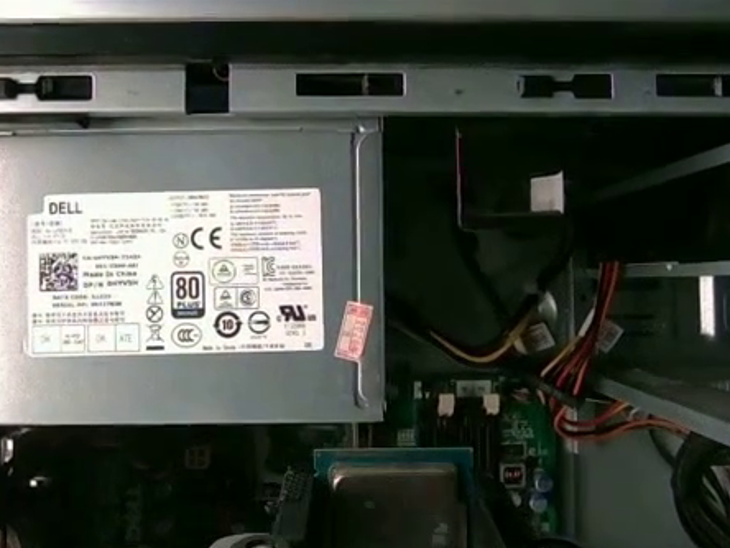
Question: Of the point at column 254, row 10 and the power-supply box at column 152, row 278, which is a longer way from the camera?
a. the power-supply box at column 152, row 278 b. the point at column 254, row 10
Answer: b. the point at column 254, row 10

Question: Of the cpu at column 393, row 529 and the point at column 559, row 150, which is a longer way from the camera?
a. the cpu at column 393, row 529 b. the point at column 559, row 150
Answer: b. the point at column 559, row 150

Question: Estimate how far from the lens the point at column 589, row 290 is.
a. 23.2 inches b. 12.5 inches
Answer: b. 12.5 inches

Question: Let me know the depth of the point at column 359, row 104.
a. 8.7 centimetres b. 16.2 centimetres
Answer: b. 16.2 centimetres

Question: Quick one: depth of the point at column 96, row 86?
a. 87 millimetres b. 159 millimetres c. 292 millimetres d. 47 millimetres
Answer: b. 159 millimetres

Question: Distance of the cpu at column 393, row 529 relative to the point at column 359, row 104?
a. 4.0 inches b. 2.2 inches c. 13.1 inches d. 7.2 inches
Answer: a. 4.0 inches

